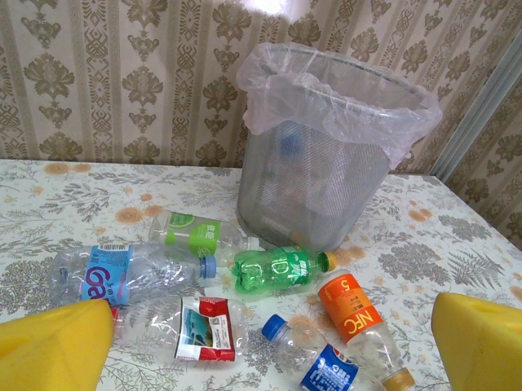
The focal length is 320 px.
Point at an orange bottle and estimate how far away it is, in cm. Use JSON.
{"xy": [350, 308], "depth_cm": 41.1}
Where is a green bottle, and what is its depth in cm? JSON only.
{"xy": [277, 270], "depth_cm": 44.3}
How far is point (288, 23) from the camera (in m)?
0.572
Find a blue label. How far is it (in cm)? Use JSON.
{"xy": [107, 276], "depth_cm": 37.5}
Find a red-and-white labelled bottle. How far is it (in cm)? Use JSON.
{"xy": [205, 328], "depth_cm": 36.5}
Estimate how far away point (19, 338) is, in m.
0.072
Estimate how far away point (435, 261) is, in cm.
62.0
